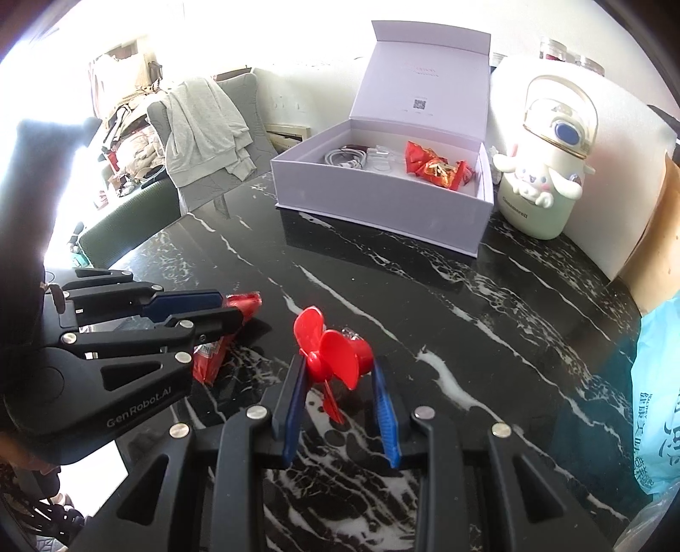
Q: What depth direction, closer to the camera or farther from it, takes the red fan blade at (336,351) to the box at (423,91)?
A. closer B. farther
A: B
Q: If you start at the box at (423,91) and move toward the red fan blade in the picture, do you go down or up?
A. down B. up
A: A
